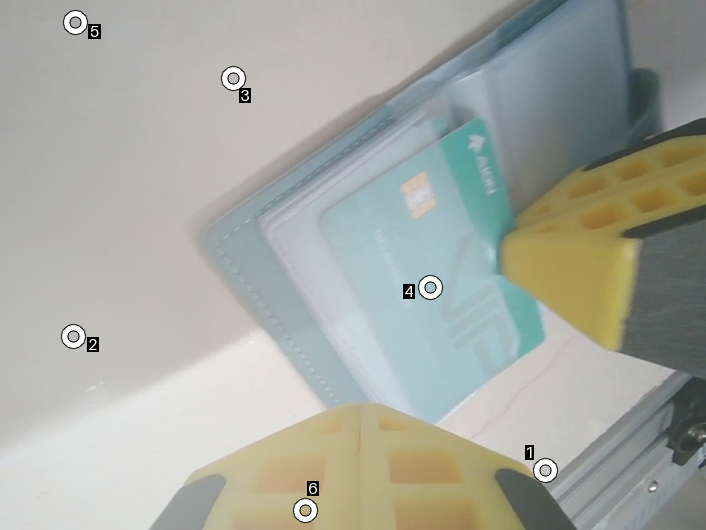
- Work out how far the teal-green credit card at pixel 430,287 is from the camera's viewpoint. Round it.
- About 13 centimetres
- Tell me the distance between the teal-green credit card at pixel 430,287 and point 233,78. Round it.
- About 8 centimetres
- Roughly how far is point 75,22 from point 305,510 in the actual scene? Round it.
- About 9 centimetres
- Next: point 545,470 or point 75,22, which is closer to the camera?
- Point 75,22
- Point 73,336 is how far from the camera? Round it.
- About 9 centimetres
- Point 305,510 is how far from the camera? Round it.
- About 6 centimetres
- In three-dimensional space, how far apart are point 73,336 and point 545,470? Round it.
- About 23 centimetres
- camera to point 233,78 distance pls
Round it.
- About 9 centimetres
